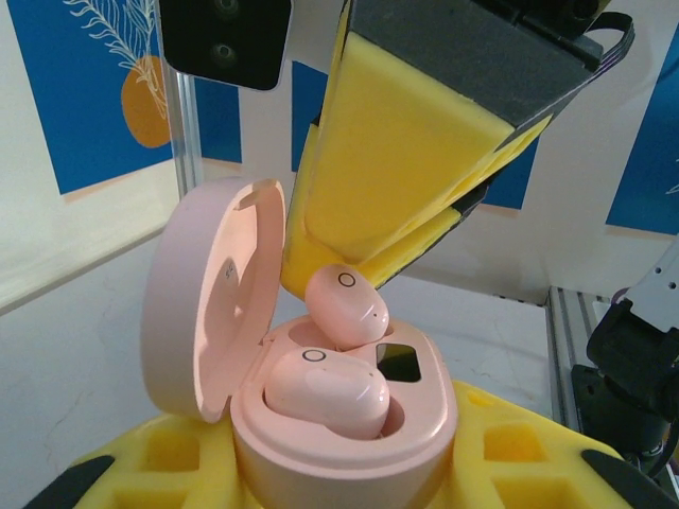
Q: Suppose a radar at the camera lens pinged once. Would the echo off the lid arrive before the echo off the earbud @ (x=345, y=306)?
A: Yes
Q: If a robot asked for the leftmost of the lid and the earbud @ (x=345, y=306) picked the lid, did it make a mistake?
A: No
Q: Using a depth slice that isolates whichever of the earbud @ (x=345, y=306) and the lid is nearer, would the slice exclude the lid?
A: No
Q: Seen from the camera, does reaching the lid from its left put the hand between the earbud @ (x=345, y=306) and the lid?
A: No
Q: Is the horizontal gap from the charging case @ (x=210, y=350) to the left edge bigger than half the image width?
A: No
